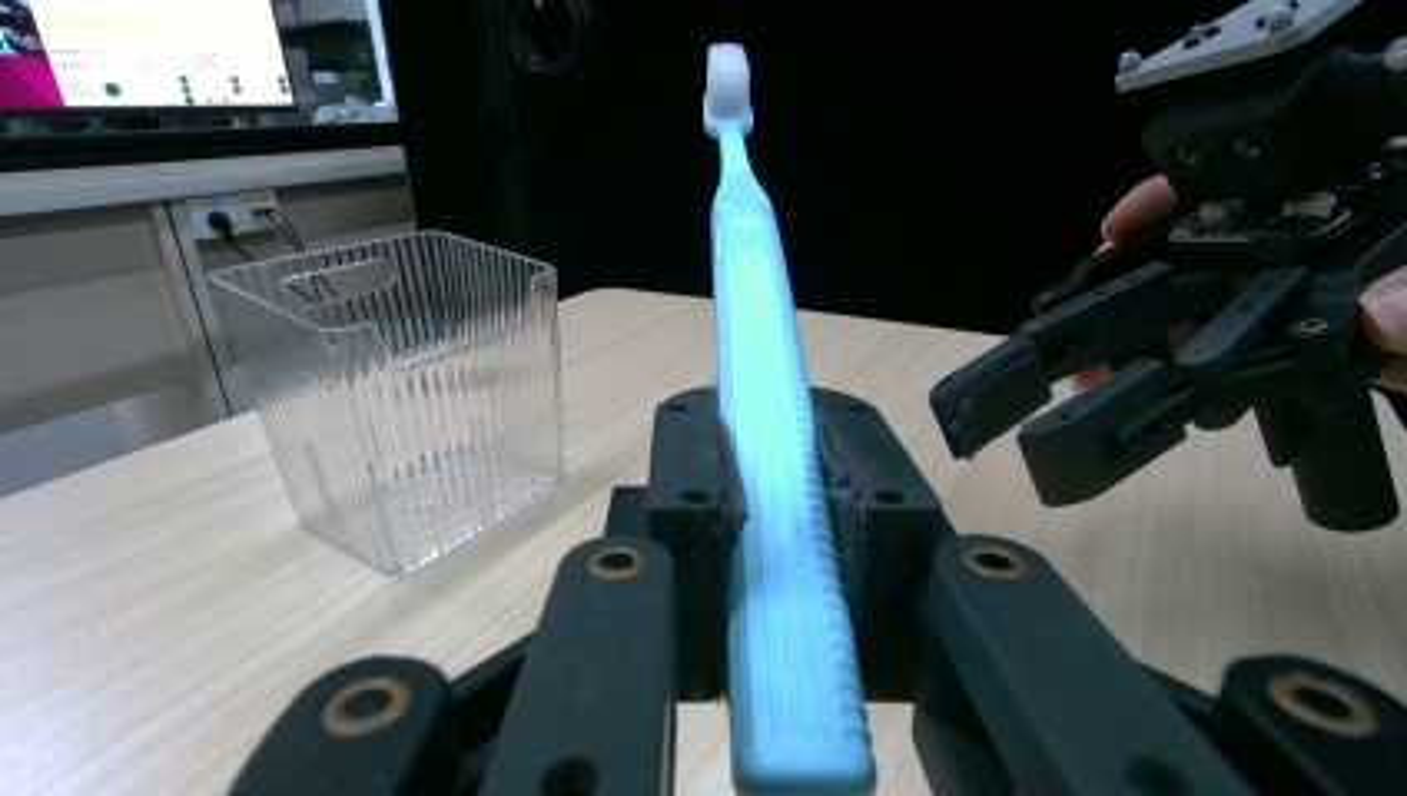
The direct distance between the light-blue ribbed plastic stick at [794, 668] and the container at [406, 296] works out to 34 cm.
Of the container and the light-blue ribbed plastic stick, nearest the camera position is the light-blue ribbed plastic stick.
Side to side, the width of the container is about 12 cm.
